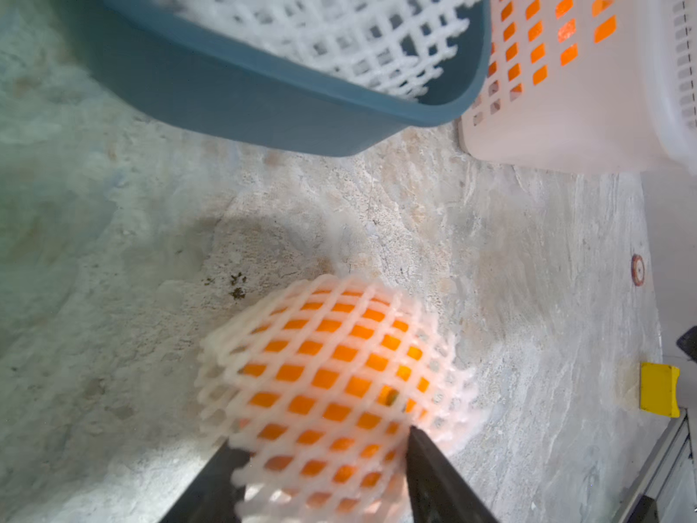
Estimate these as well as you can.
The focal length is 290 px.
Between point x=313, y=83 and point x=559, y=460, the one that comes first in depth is point x=313, y=83.
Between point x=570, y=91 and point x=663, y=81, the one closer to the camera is point x=663, y=81.
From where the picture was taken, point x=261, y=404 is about 3.3 inches away.
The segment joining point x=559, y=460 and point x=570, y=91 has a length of 11.2 inches.
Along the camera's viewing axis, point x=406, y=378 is 3.7 inches out.
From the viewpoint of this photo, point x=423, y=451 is 3.1 inches away.
